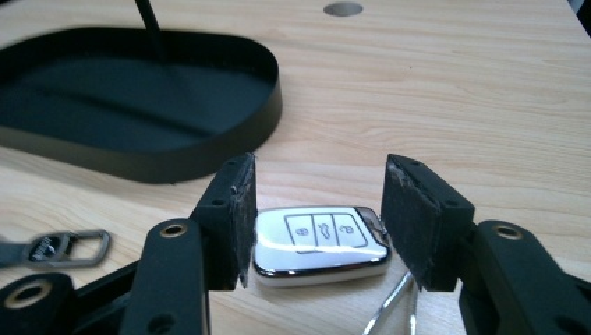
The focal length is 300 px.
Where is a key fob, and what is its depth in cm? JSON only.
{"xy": [322, 244], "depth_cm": 14.4}
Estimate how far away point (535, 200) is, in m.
0.172
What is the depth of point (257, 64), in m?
0.274
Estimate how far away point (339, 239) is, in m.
0.146
